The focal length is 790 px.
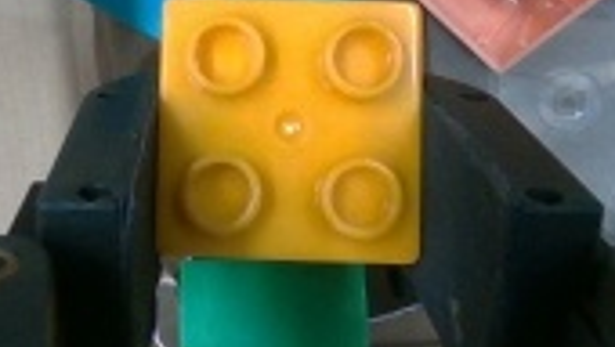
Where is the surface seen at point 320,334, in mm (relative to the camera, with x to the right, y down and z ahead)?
(1, 22, 113)

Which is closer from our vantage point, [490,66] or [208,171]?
[208,171]

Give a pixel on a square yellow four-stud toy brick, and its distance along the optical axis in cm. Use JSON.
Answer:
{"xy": [291, 128], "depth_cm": 9.9}

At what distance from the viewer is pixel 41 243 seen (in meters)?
0.07

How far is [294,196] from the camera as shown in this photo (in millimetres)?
99

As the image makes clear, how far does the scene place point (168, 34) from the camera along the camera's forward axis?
0.10 meters

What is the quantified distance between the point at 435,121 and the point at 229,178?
0.085 ft

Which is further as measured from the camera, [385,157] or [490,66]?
[490,66]

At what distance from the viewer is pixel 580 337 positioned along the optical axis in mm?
79

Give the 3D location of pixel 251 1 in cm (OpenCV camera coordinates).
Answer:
(-0.7, -2.2, 9.8)

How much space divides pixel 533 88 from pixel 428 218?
0.08 meters

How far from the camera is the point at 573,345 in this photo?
0.264ft

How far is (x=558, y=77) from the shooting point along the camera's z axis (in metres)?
0.17

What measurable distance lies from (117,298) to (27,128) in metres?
0.11

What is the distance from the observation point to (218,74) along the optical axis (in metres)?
0.10

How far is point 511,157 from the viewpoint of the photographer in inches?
3.39

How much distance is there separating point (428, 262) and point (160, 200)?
0.03 meters
